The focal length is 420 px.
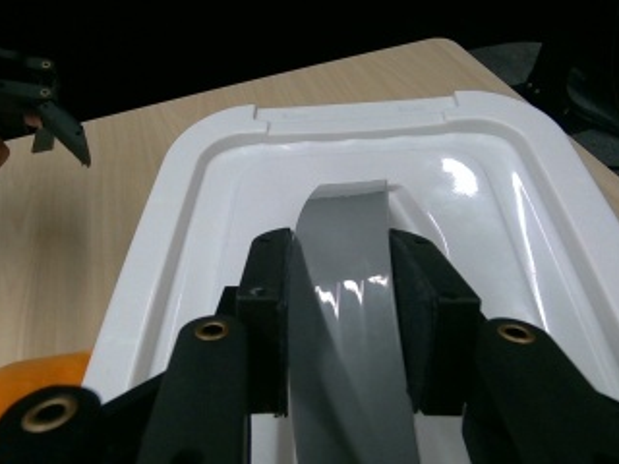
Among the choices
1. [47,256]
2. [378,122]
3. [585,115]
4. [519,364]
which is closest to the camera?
[519,364]

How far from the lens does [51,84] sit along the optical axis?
0.268 meters

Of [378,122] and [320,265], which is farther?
[378,122]

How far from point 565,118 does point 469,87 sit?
50.36 inches

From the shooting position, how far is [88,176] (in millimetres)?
420

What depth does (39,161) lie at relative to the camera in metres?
0.439

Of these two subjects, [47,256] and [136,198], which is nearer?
[47,256]

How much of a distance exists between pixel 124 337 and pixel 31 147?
436 mm

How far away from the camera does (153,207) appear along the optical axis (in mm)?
165

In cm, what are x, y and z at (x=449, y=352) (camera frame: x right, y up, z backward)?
(2.5, -2.1, -7.5)

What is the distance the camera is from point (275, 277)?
82 mm

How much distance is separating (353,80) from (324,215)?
43.7 centimetres

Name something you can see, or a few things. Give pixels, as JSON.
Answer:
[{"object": "glossy white lid", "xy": [488, 194]}]

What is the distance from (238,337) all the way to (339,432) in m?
0.027

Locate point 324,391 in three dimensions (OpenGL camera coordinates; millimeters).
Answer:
(3, -30, -80)

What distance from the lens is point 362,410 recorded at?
0.077 metres

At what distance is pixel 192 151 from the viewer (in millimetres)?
184

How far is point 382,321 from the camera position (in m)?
0.085
